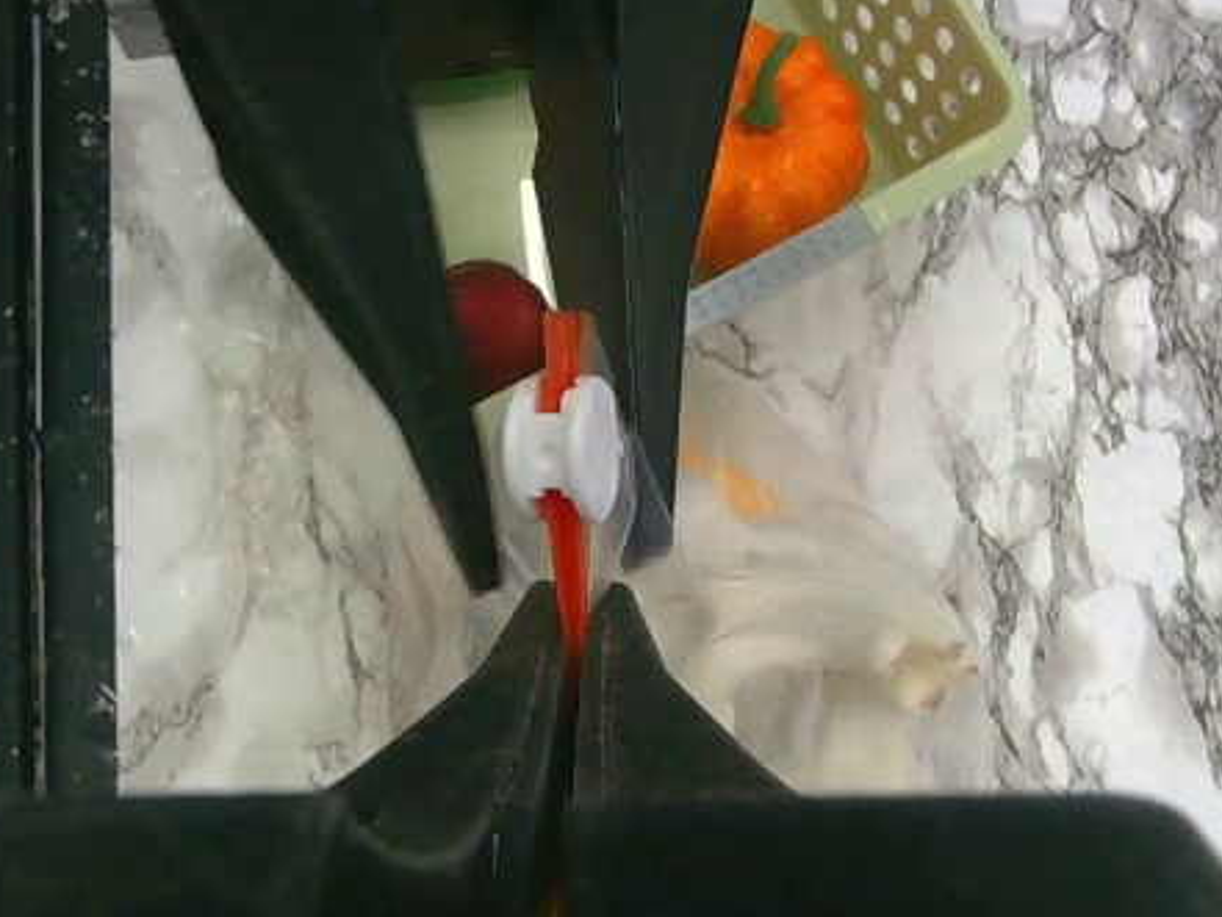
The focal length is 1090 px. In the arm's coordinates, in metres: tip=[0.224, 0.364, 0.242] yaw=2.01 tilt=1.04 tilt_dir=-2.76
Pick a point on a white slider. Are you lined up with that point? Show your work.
White slider: pixel (566, 447)
Where the gripper would land if it went straight down: (553, 631)
Gap right in the picture ≈ -0.003 m
Gap up in the picture ≈ 0.017 m
Picture right, in the arm's axes = (cos(yaw), sin(yaw)) = (cos(2.01), sin(2.01)) = (-0.425, 0.905)
Picture up, in the arm's axes = (-sin(yaw), cos(yaw)) = (-0.905, -0.425)
Move = gap right × picture right + gap up × picture up = -0.003 × (-0.425, 0.905) + 0.017 × (-0.905, -0.425) = (-0.014, -0.010) m
Goal = tip + move = (0.224, 0.364) + (-0.014, -0.010) = (0.210, 0.354) m
Length of the move = √((-0.014)² + (-0.010)²) = 0.017 m
Lined up (within 0.02 m)? 0.017 < 0.02, so yes
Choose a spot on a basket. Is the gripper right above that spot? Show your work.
Basket: pixel (915, 29)
Where the gripper would land if it went straight down: (553, 631)
Gap right in the picture ≈ 0.112 m
Gap up in the picture ≈ 0.185 m
Picture right, in the arm's axes = (cos(yaw), sin(yaw)) = (cos(2.01), sin(2.01)) = (-0.425, 0.905)
Picture up, in the arm's axes = (-sin(yaw), cos(yaw)) = (-0.905, -0.425)
Move = gap right × picture right + gap up × picture up = 0.112 × (-0.425, 0.905) + 0.185 × (-0.905, -0.425) = (-0.215, 0.023) m
Goal = tip + move = (0.224, 0.364) + (-0.215, 0.023) = (0.009, 0.387) m
Length of the move = √((-0.215)² + 0.023²) = 0.216 m
Lined up (within 0.02 m)? 0.216 ≥ 0.02, so no
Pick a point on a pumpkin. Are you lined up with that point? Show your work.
Pumpkin: pixel (785, 139)
Where the gripper would land if it went straight down: (553, 631)
Gap right in the picture ≈ 0.072 m
Gap up in the picture ≈ 0.151 m
Picture right, in the arm's axes = (cos(yaw), sin(yaw)) = (cos(2.01), sin(2.01)) = (-0.425, 0.905)
Picture up, in the arm's axes = (-sin(yaw), cos(yaw)) = (-0.905, -0.425)
Move = gap right × picture right + gap up × picture up = 0.072 × (-0.425, 0.905) + 0.151 × (-0.905, -0.425) = (-0.167, 0.001) m
Goal = tip + move = (0.224, 0.364) + (-0.167, 0.001) = (0.057, 0.365) m
Length of the move = √((-0.167)² + 0.001²) = 0.167 m
Lined up (within 0.02 m)? 0.167 ≥ 0.02, so no
